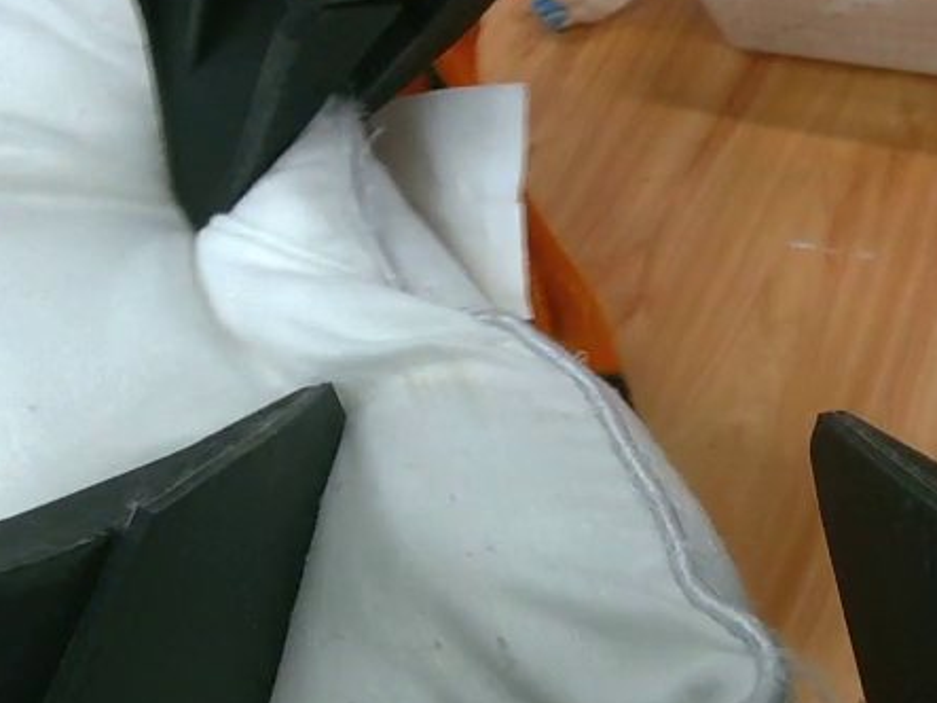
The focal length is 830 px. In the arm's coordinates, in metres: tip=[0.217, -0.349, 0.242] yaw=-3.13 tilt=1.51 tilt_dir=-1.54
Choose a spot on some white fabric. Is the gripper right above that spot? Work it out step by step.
White fabric: pixel (525, 636)
Where the gripper would land: (573, 417)
Error right in the picture ≈ -0.002 m
Error up in the picture ≈ -0.041 m
Picture right, in the arm's axes = (cos(yaw), sin(yaw)) = (cos(-3.13), sin(-3.13)) = (-1.000, -0.012)
Picture up, in the arm's axes = (-sin(yaw), cos(yaw)) = (0.012, -1.000)
Move = error right * picture right + error up * picture up = -0.002 * (-1.000, -0.012) + (-0.041) * (0.012, -1.000) = (0.002, 0.041) m
New position = tip + move = (0.217, -0.349) + (0.002, 0.041) = (0.219, -0.308) m
Length of the move = sqrt(0.002^2 + 0.041^2) = 0.041 m
Lined up (within 0.02 m)? 0.041 >= 0.02, so no
